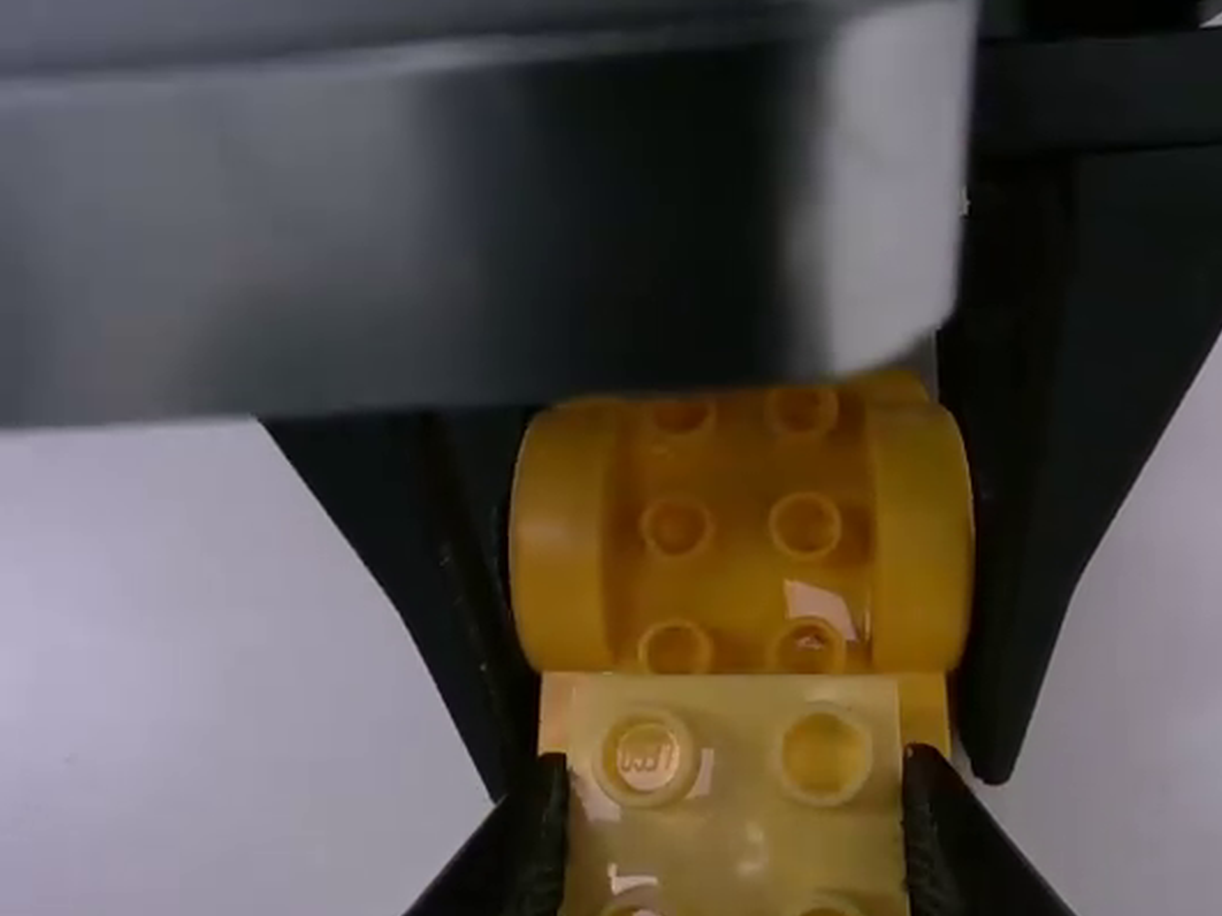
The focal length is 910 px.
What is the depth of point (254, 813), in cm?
13.2
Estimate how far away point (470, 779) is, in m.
0.13
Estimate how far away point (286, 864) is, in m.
0.13
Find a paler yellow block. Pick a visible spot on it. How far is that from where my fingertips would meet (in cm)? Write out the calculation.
Where the fingertips would meet: pixel (741, 804), depth ≈ 9.5 cm
Paler yellow block: pixel (735, 831), depth ≈ 8.5 cm
Forward = object depth − fingertip depth = 8.5 − 9.5 = -1.0 cm
Right of the fingertips ≈ -0.1 cm
Down from the fingertips ≈ -0.1 cm
Total distance = √(forward² + right² + down²) = √((-1.0)² + (-0.1)² + (-0.1)²) = 1.0 cm
